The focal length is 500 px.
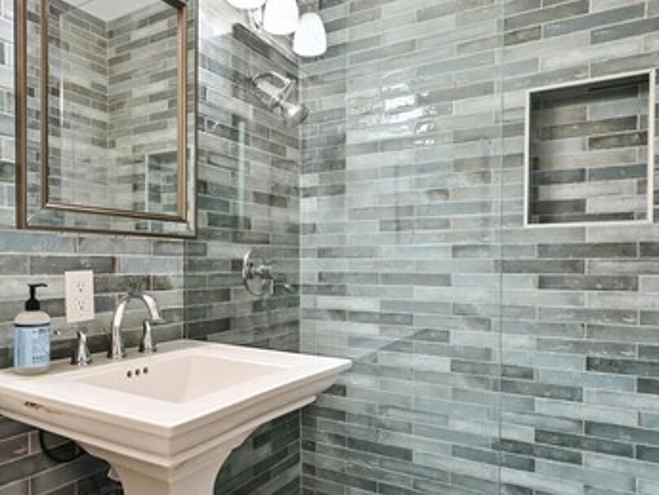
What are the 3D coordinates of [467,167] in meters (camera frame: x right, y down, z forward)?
(0.41, -0.25, 1.75)

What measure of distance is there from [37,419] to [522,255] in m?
1.68

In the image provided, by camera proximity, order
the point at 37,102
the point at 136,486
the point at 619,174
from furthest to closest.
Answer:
the point at 619,174, the point at 37,102, the point at 136,486

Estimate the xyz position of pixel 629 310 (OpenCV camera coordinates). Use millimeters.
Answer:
(940, 219, 1880)

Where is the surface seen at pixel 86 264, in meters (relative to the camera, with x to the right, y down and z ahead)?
(-0.65, 0.04, 1.23)

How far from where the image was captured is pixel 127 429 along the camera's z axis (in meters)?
0.76

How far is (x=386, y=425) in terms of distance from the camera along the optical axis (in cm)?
178

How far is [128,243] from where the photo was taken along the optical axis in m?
1.38

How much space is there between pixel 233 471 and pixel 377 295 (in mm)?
777

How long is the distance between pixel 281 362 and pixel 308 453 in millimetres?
641

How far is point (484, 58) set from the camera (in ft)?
5.85

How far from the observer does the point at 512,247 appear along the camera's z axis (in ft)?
6.47

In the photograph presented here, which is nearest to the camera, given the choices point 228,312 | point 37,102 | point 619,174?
point 37,102

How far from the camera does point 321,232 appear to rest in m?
1.88

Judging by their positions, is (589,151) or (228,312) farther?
(589,151)

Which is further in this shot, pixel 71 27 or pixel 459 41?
pixel 459 41

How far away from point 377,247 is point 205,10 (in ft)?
3.27

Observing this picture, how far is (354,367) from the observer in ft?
5.72

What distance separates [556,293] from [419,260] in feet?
1.67

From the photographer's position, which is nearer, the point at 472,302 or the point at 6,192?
the point at 6,192

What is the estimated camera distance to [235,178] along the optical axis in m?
1.78

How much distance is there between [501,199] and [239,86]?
0.97 meters

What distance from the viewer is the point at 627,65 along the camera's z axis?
75.7 inches
